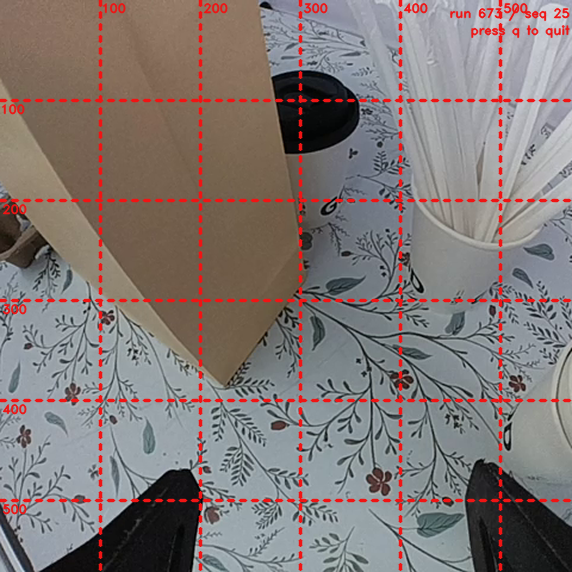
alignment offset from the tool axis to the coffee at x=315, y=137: 1 cm to the left; 6 cm up
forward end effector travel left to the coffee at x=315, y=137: 21 cm
